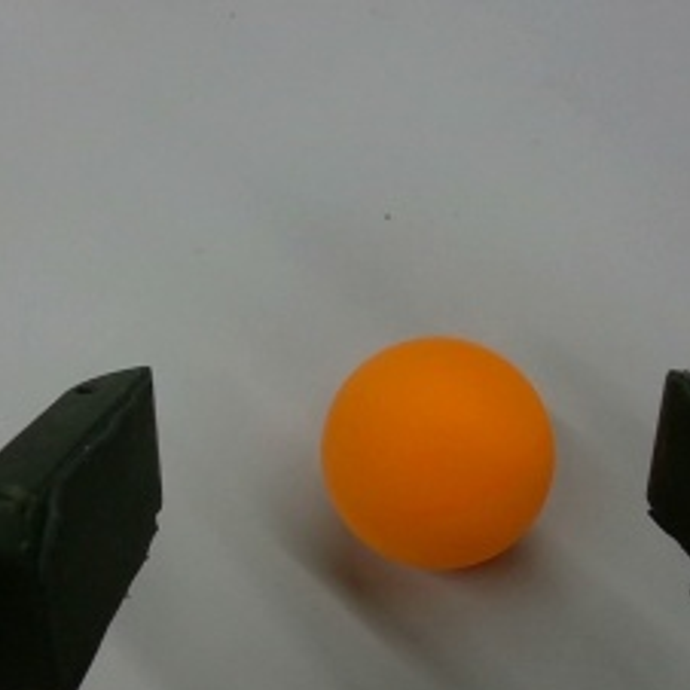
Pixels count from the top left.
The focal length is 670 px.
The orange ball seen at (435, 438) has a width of 0.038 m.
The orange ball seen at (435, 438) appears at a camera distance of 0.100 m.
